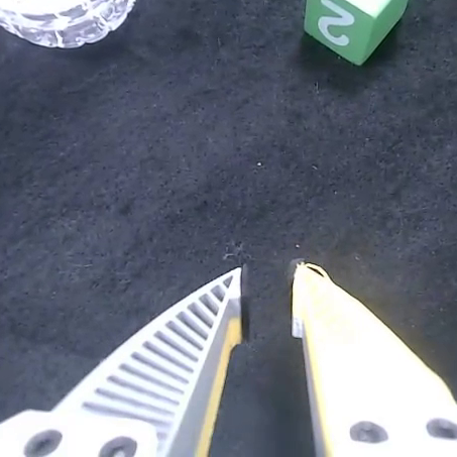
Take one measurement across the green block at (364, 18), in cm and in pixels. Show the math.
Real size ≈ 3.5 cm
Endpoints: (305, 18), (400, 18)
Size in pixels = 400 - 305 = 95 px
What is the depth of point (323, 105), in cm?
16.9
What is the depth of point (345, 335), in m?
0.101
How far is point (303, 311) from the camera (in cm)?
11.6
